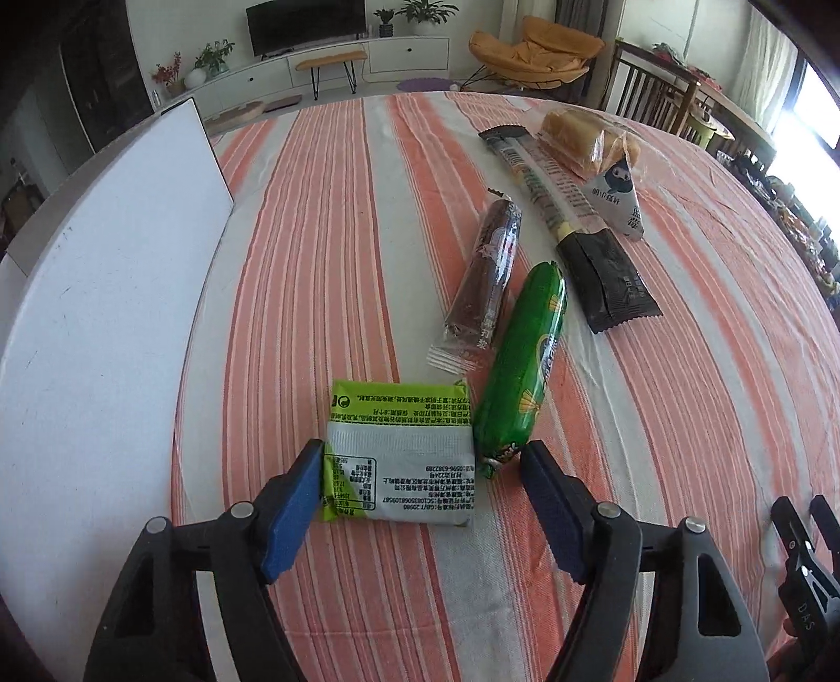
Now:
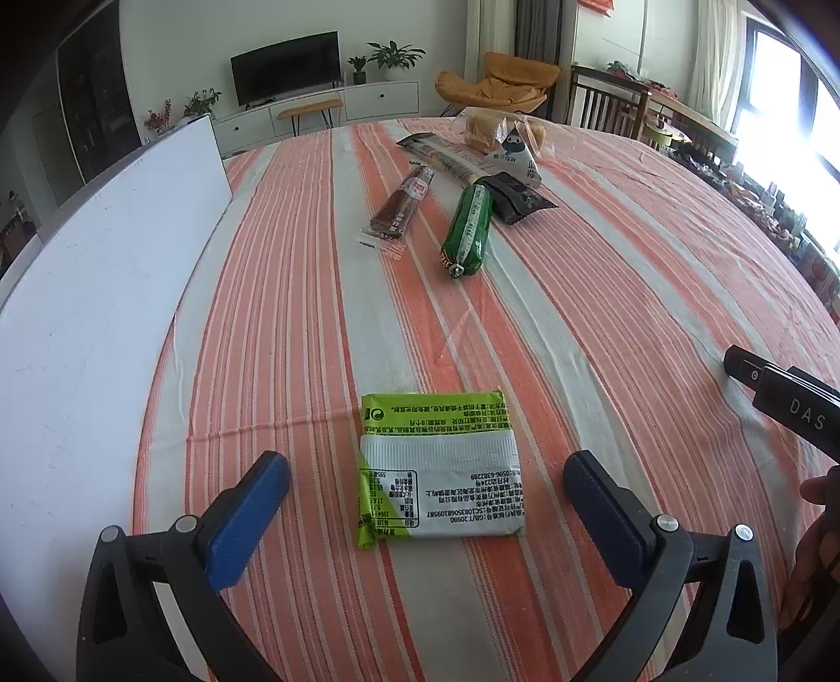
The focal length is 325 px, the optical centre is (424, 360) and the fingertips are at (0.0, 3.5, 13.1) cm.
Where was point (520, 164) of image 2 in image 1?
[623, 208]
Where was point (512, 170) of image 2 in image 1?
[613, 216]
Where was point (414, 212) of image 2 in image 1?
[509, 295]
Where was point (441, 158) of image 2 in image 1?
[528, 180]
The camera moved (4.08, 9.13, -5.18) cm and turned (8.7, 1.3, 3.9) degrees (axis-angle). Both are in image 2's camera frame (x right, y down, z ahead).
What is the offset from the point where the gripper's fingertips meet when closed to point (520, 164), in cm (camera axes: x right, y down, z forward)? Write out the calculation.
In image 1: (623, 208)
Lens distortion: too large to triangulate
Depth by eye ≈ 24.7 cm
Right of the camera ≈ 8.7 cm
Down from the camera ≈ -17.9 cm
From the fingertips = (right, down, depth) − fingertips = (8.7, -17.9, 24.7) − (0.0, 3.5, 13.1) = (8.7, -21.4, 11.6) cm
If I closed now, would that point be between the fingertips? no
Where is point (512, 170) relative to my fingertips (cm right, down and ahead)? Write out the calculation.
In image 1: (613, 216)
Lens distortion: too large to triangulate
Depth by eye ≈ 25.3 cm
Right of the camera ≈ 8.1 cm
Down from the camera ≈ -17.5 cm
From the fingertips = (right, down, depth) − fingertips = (8.1, -17.5, 25.3) − (0.0, 3.5, 13.1) = (8.1, -21.0, 12.2) cm
If I closed now, would that point be between the fingertips? no
